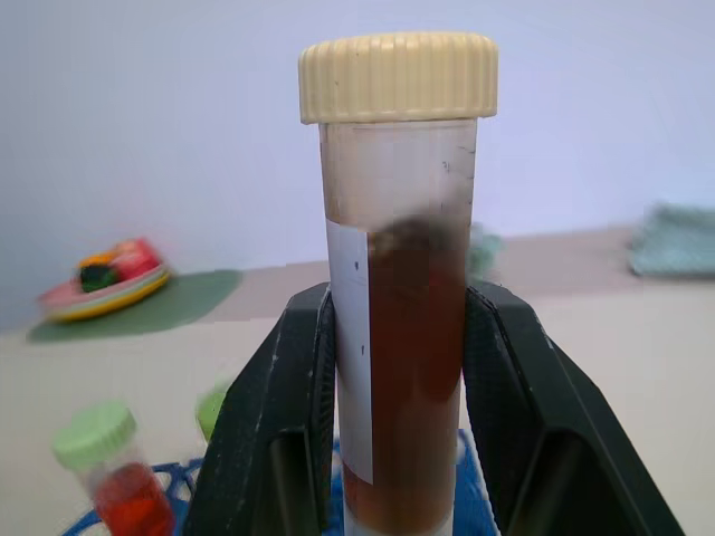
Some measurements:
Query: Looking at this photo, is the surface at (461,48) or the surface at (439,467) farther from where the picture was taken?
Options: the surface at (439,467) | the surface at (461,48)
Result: the surface at (439,467)
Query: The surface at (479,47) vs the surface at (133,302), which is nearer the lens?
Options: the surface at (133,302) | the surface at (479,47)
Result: the surface at (479,47)
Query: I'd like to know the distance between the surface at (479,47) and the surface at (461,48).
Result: 0.004 metres
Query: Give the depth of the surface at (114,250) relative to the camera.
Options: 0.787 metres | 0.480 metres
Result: 0.787 metres
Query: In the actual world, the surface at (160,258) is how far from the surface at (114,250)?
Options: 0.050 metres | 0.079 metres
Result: 0.079 metres
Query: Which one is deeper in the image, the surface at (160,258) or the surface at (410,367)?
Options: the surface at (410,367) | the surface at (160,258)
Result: the surface at (160,258)
